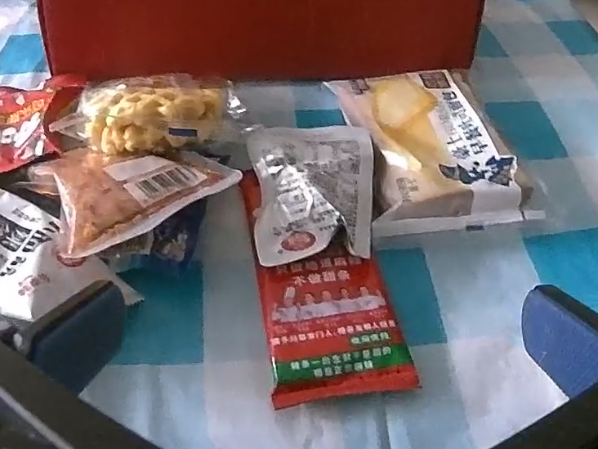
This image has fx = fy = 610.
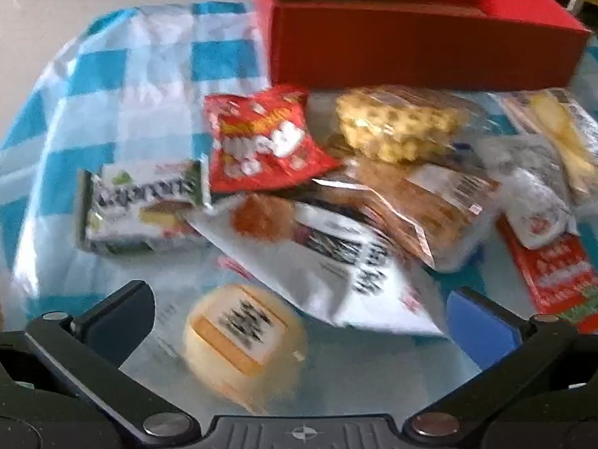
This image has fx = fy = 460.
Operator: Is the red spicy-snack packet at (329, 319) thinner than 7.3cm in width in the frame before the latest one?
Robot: Yes.
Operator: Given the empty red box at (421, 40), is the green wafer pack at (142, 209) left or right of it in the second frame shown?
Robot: left
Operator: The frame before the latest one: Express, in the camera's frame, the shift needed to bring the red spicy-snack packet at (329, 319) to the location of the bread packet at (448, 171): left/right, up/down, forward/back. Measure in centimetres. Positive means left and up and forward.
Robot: [-6.2, +6.3, +5.2]
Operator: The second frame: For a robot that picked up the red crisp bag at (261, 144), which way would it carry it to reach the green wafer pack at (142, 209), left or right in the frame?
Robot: left
